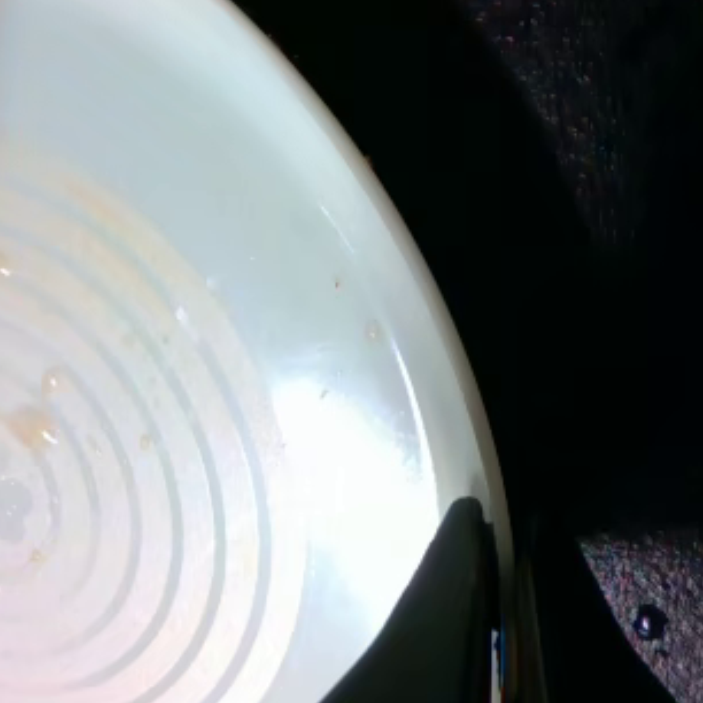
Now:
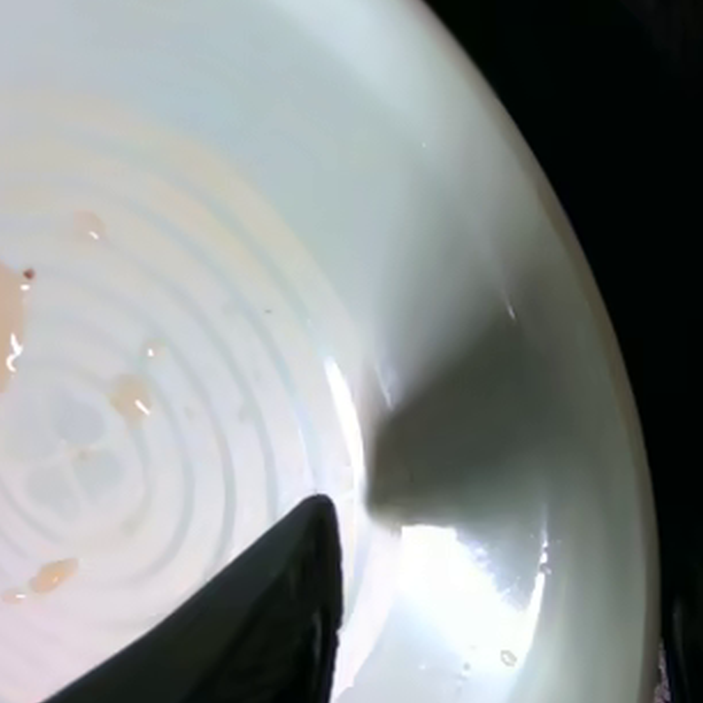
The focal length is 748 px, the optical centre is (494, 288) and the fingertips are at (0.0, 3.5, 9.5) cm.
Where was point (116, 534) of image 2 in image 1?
[26, 564]
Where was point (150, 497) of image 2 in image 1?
[59, 525]
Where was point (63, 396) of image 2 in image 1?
out of view
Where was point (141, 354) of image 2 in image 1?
[43, 385]
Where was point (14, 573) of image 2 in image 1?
out of view
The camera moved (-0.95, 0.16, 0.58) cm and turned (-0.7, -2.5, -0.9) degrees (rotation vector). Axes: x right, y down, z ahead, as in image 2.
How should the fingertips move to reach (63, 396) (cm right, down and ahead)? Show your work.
Same point in image 1: out of view, so can't triangulate
Depth by eye ≈ 11.3 cm
Right of the camera = (x − centre x) × depth / focal length = (63 − 494) × 11.3 / 748 = -6.5 cm
Down from the camera = (y − centre y) × depth / focal length = (396 − 288) × 11.3 / 748 = 1.6 cm
Offset = (right, down, depth) − fingertips = (-6.5, 1.6, 11.3) − (0.0, 3.5, 9.5) = (-6.5, -1.9, 1.8) cm
Would closing now pinch that exact spot? no
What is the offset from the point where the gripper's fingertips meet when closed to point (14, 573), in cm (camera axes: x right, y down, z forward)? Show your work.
Same point in image 1: out of view, so can't triangulate
Depth by eye ≈ 12.5 cm
Right of the camera = (x − centre x) × depth / focal length = (14 − 494) × 12.5 / 748 = -8.0 cm
Down from the camera = (y − centre y) × depth / focal length = (573 − 288) × 12.5 / 748 = 4.8 cm
Offset = (right, down, depth) − fingertips = (-8.0, 4.8, 12.5) − (0.0, 3.5, 9.5) = (-8.0, 1.3, 3.0) cm
Would closing now pinch that exact spot? no
